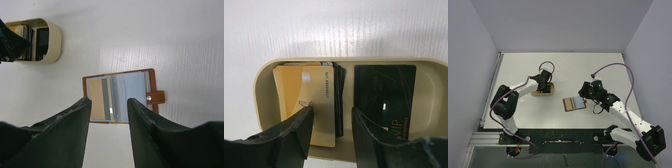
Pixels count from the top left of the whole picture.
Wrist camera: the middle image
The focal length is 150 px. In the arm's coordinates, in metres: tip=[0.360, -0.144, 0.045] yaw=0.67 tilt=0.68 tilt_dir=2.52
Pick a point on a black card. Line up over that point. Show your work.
Black card: at (384, 97)
Where the gripper would land: (331, 106)
Error right in the image ≈ 0.054 m
Error up in the image ≈ 0.007 m
Image right, in the arm's axes = (cos(yaw), sin(yaw)) = (cos(0.67), sin(0.67)) = (0.784, 0.621)
Image up, in the arm's axes = (-sin(yaw), cos(yaw)) = (-0.621, 0.784)
Move = error right · image right + error up · image up = 0.054 · (0.784, 0.621) + 0.007 · (-0.621, 0.784) = (0.038, 0.039) m
Target = tip + move = (0.360, -0.144) + (0.038, 0.039) = (0.398, -0.105) m
Distance to move = √(0.038² + 0.039²) = 0.054 m
Lined up before the move (within 0.02 m)? 0.054 ≥ 0.02, so no
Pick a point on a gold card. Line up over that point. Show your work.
Gold card: at (304, 102)
Where the gripper would land: (331, 106)
Error right in the image ≈ -0.027 m
Error up in the image ≈ 0.002 m
Image right, in the arm's axes = (cos(yaw), sin(yaw)) = (cos(0.67), sin(0.67)) = (0.784, 0.621)
Image up, in the arm's axes = (-sin(yaw), cos(yaw)) = (-0.621, 0.784)
Move = error right · image right + error up · image up = -0.027 · (0.784, 0.621) + 0.002 · (-0.621, 0.784) = (-0.022, -0.015) m
Target = tip + move = (0.360, -0.144) + (-0.022, -0.015) = (0.338, -0.159) m
Distance to move = √((-0.022)² + (-0.015)²) = 0.027 m
Lined up before the move (within 0.02 m)? 0.027 ≥ 0.02, so no
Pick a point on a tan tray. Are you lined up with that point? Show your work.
Tan tray: at (437, 99)
Where the gripper would land: (331, 106)
Error right in the image ≈ 0.106 m
Error up in the image ≈ 0.009 m
Image right, in the arm's axes = (cos(yaw), sin(yaw)) = (cos(0.67), sin(0.67)) = (0.784, 0.621)
Image up, in the arm's axes = (-sin(yaw), cos(yaw)) = (-0.621, 0.784)
Move = error right · image right + error up · image up = 0.106 · (0.784, 0.621) + 0.009 · (-0.621, 0.784) = (0.078, 0.073) m
Target = tip + move = (0.360, -0.144) + (0.078, 0.073) = (0.438, -0.071) m
Distance to move = √(0.078² + 0.073²) = 0.107 m
Lined up (within 0.02 m)? 0.107 ≥ 0.02, so no
